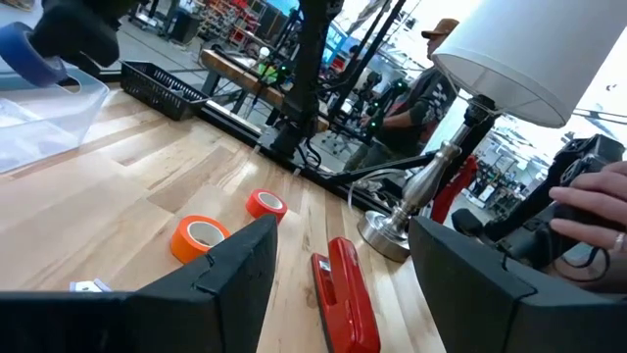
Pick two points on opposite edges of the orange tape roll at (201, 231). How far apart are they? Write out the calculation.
Physical size ≈ 5.9 cm
Edges: (171, 251), (215, 220)
Size in pixels = sqrt((215 - 171)^2 + (251 - 220)^2) = 54 px
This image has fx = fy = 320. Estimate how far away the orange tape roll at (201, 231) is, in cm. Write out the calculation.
Distance from the camera = focal length * physical size / size in pixels = 320 * 5.9 / 54 = 35.0 cm
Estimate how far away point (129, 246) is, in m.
0.316
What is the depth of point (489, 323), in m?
0.066
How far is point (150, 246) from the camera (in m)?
0.330
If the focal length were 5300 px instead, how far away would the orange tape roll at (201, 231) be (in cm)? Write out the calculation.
Distance from the camera = focal length * physical size / size in pixels = 5300 * 5.9 / 54 = 579.1 cm
